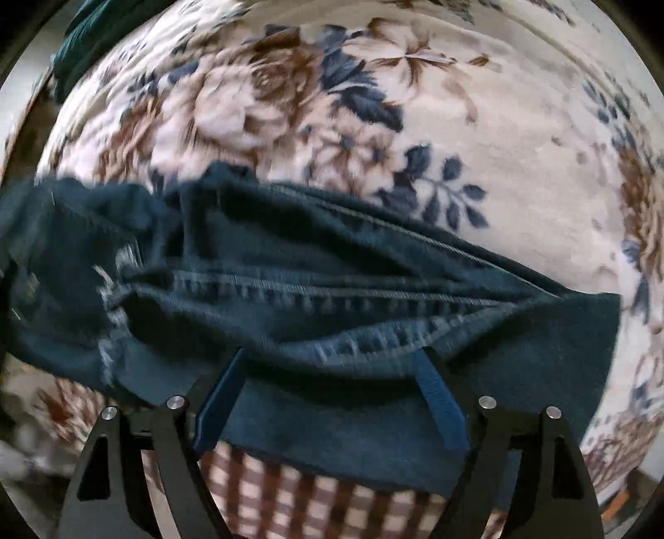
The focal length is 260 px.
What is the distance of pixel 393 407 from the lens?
0.341 feet

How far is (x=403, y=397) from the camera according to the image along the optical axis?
0.345 ft

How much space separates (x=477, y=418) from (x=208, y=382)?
8.9 cm

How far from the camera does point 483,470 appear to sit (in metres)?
0.041

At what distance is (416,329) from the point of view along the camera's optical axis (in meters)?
0.107

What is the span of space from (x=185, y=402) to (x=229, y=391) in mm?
21

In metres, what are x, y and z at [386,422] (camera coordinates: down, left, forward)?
(0.062, -0.026, 0.102)

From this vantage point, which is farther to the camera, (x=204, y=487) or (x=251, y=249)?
(x=251, y=249)

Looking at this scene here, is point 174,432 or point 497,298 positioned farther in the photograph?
point 497,298

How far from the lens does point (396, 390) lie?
0.106m

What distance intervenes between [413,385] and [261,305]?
7.8 cm

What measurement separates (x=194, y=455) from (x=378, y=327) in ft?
0.285

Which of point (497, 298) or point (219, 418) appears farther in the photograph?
point (497, 298)

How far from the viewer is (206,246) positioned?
123 mm

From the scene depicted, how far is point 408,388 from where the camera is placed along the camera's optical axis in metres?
0.105

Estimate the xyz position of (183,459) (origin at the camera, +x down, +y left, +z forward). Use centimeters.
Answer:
(4.3, 3.6, 4.5)

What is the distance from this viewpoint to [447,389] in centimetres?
7.4
